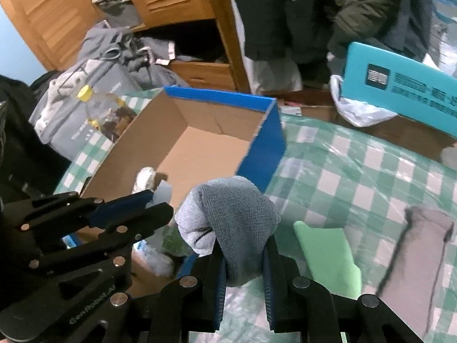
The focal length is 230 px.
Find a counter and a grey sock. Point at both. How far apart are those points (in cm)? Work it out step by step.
Counter: pixel (383, 179), depth ≈ 31.1 cm
Grey sock: pixel (226, 216), depth ≈ 10.5 cm
Gap in the image plane ≈ 22.7 cm
Depth gap = 31.1 − 10.5 = 20.6 cm
Straight-line distance = √(gap in the image plane² + depth gap²) = √(22.7² + 20.6²) = 30.7 cm
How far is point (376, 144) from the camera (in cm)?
33.0
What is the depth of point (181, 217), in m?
0.121
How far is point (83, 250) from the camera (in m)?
0.097
